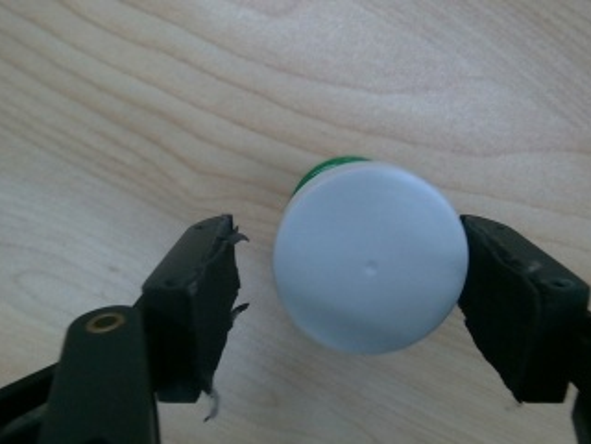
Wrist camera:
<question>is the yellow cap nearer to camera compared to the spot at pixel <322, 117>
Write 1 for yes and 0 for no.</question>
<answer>No yellow cap in view.</answer>
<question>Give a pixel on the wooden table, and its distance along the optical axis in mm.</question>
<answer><521, 84>, 121 millimeters</answer>
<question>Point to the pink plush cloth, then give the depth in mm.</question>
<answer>Pink plush cloth not found.</answer>
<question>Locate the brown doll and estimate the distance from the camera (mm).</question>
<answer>No brown doll visible.</answer>
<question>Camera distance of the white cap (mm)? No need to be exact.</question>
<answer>70 millimeters.</answer>
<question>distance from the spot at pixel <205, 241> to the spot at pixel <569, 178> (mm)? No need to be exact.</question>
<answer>117 millimeters.</answer>
